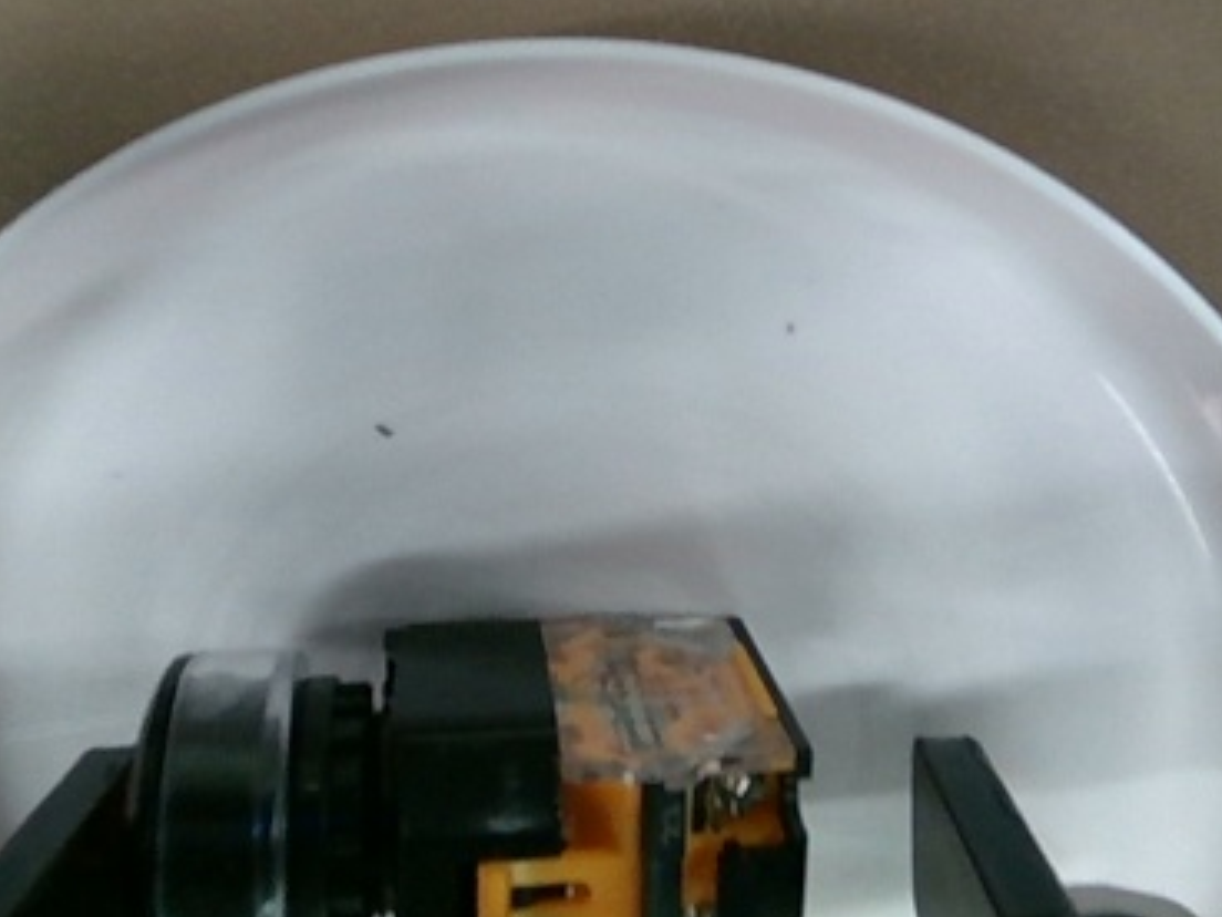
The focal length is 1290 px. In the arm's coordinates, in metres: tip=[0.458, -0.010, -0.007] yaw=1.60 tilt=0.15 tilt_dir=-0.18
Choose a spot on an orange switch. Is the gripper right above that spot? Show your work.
Orange switch: pixel (513, 809)
Where the gripper would land: (533, 765)
Gap right in the image ~ 0.002 m
Gap up in the image ~ 0.019 m, after correcting for the viewing angle (in raw pixels, the point is below the landing spot)
Image right, in the arm's axes = (cos(yaw), sin(yaw)) = (cos(1.60), sin(1.60)) = (-0.029, 1.000)
Image up, in the arm's axes = (-sin(yaw), cos(yaw)) = (-1.000, -0.029)
Move = gap right * image right + gap up * image up = 0.002 * (-0.029, 1.000) + 0.019 * (-1.000, -0.029) = (-0.019, 0.001) m
Target = tip + move = (0.458, -0.010) + (-0.019, 0.001) = (0.439, -0.009) m
Distance to move = sqrt((-0.019)**2 + 0.001**2) = 0.019 m
Lined up (within 0.02 m)? 0.019 < 0.02, so yes
